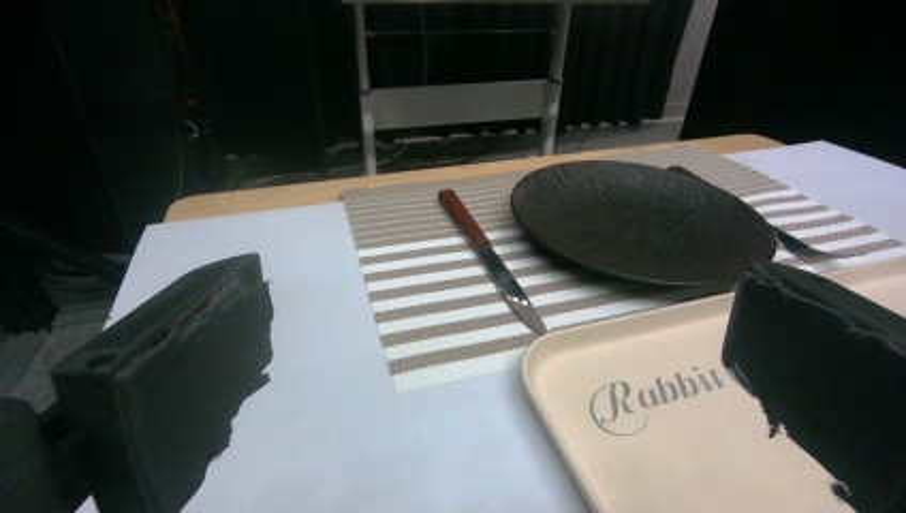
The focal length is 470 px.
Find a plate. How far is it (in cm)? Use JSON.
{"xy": [637, 221], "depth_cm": 40.2}
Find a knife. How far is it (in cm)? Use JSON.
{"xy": [511, 291], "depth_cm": 32.5}
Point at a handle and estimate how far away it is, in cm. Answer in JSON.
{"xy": [458, 212], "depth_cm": 40.7}
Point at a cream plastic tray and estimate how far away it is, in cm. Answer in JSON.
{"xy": [654, 424], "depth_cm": 23.5}
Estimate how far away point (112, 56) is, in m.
1.097
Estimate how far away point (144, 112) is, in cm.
119.2
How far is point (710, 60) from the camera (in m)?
1.460
